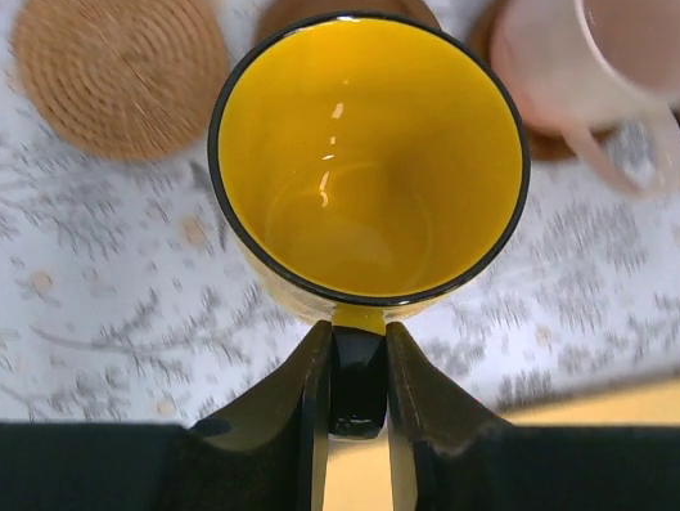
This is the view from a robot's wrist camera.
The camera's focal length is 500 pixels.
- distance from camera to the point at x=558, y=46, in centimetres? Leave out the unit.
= 21.1
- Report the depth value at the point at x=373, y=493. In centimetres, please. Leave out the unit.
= 28.7
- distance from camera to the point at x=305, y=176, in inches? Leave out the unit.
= 7.1
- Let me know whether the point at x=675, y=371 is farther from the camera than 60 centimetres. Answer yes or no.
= No
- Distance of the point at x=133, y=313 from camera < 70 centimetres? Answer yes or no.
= Yes
